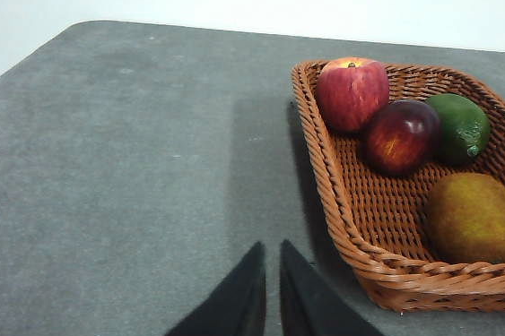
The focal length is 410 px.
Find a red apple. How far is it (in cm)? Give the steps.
Location: (352, 92)
Edges: (352, 57), (352, 132)
Apparent size = 132 − 57 = 75 px
Real size ≈ 7.1 cm
Depth = focal length × real size / apparent size = 410 × 7.1 / 75 = 38.8 cm
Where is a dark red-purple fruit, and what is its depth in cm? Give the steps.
Location: (401, 137)
Edges: (372, 166), (431, 107)
Apparent size = √((431 − 372)² + (166 − 107)²) = 83 px
Real size ≈ 6.7 cm
Depth = focal length × real size / apparent size = 410 × 6.7 / 83 = 33.1 cm
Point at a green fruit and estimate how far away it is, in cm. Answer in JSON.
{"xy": [458, 125], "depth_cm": 34.4}
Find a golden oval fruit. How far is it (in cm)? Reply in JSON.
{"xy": [477, 217], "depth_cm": 24.8}
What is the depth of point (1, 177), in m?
0.317
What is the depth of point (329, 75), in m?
0.378
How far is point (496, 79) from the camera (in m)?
0.618
